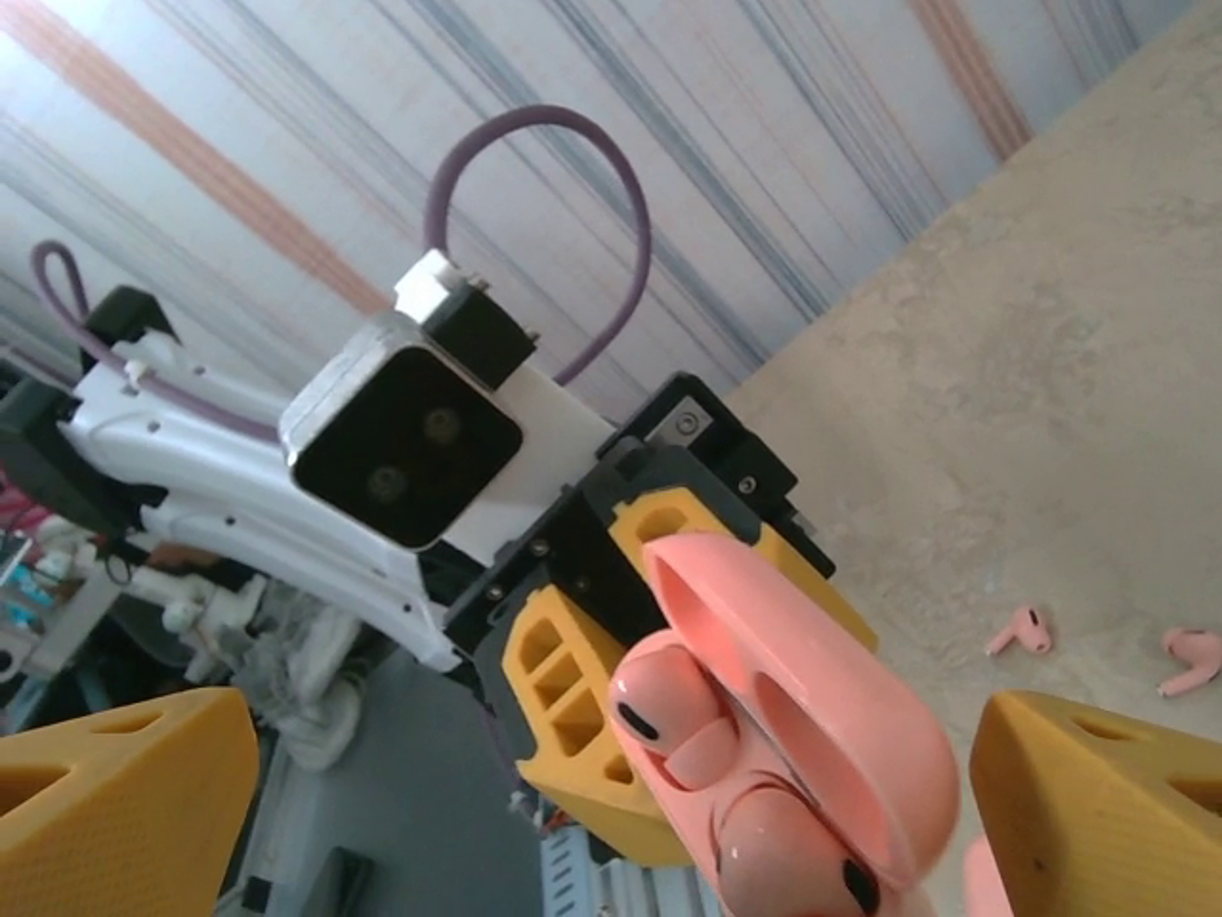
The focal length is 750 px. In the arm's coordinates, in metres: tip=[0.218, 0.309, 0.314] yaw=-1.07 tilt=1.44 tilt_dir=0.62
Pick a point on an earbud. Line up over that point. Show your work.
Earbud: pixel (1198, 648)
Where the gripper would land: (718, 797)
Error right in the image ≈ 0.075 m
Error up in the image ≈ 0.149 m
Image right, in the arm's axes = (cos(yaw), sin(yaw)) = (cos(-1.07), sin(-1.07)) = (0.480, -0.877)
Image up, in the arm's axes = (-sin(yaw), cos(yaw)) = (0.877, 0.480)
Move = error right × image right + error up × image up = 0.075 × (0.480, -0.877) + 0.149 × (0.877, 0.480) = (0.167, 0.006) m
Goal = tip + move = (0.218, 0.309) + (0.167, 0.006) = (0.385, 0.315) m
Length of the move = √(0.167² + 0.006²) = 0.167 m
Lined up already (within 0.02 m)? 0.167 ≥ 0.02, so no
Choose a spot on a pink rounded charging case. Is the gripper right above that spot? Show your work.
Pink rounded charging case: pixel (829, 726)
Where the gripper would land: (718, 797)
Error right in the image ≈ 0.025 m
Error up in the image ≈ -0.006 m, after correcting for the viewing angle (in raw pixels, the point is above the landing spot)
Image right, in the arm's axes = (cos(yaw), sin(yaw)) = (cos(-1.07), sin(-1.07)) = (0.480, -0.877)
Image up, in the arm's axes = (-sin(yaw), cos(yaw)) = (0.877, 0.480)
Move = error right × image right + error up × image up = 0.025 × (0.480, -0.877) + (-0.006) × (0.877, 0.480) = (0.007, -0.025) m
Goal = tip + move = (0.218, 0.309) + (0.007, -0.025) = (0.225, 0.284) m
Length of the move = √(0.007² + (-0.025)²) = 0.026 m
Lined up (within 0.02 m)? 0.026 ≥ 0.02, so no
